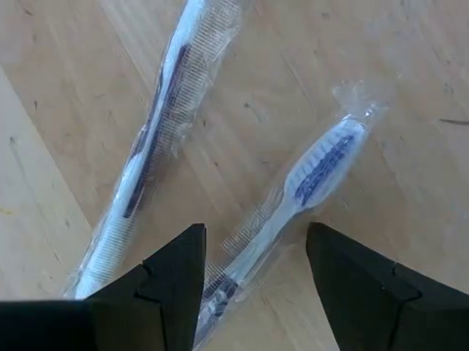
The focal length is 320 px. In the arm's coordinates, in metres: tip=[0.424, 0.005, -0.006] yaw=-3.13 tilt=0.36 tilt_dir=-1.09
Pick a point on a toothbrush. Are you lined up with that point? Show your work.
Toothbrush: at (319, 170)
Spot straight below the gripper: (255, 233)
Gap right in the image ≈ 0.021 m
Gap up in the image ≈ 0.023 m
Image right, in the arm's axes = (cos(yaw), sin(yaw)) = (cos(-3.13), sin(-3.13)) = (-1.000, -0.012)
Image up, in the arm's axes = (-sin(yaw), cos(yaw)) = (0.012, -1.000)
Move = gap right × image right + gap up × image up = 0.021 × (-1.000, -0.012) + 0.023 × (0.012, -1.000) = (-0.021, -0.023) m
New position = tip + move = (0.424, 0.005) + (-0.021, -0.023) = (0.403, -0.018) m
Length of the move = √((-0.021)² + (-0.023)²) = 0.031 m
Lined up (within 0.02 m)? 0.031 ≥ 0.02, so no
